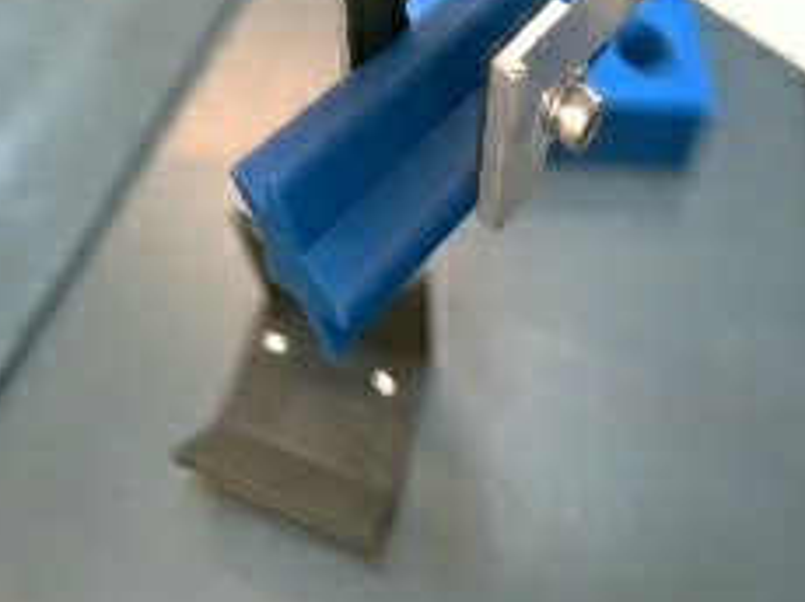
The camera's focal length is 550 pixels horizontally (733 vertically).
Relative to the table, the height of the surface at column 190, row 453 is 3.5 centimetres.
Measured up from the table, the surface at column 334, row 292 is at 22.7 centimetres.
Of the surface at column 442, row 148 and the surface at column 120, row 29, the surface at column 442, row 148 is higher.
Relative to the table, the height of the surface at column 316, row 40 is 0.0 centimetres.
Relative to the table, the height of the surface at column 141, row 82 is 2.3 centimetres.
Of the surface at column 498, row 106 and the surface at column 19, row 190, the surface at column 498, row 106 is higher.
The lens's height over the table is 32.7 centimetres.
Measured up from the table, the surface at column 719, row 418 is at 0.0 centimetres.
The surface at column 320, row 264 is 22.6 centimetres above the table.
